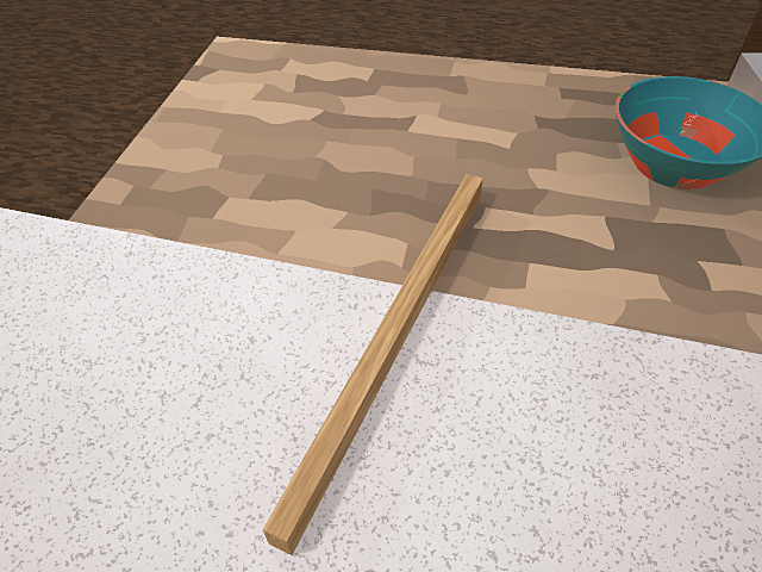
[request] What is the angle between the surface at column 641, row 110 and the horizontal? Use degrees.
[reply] 59 degrees
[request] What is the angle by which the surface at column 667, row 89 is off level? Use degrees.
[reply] 64 degrees
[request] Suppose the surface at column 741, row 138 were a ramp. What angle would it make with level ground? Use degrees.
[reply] 58 degrees
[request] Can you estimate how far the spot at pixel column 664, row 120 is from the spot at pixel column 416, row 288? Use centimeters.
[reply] 24 centimetres
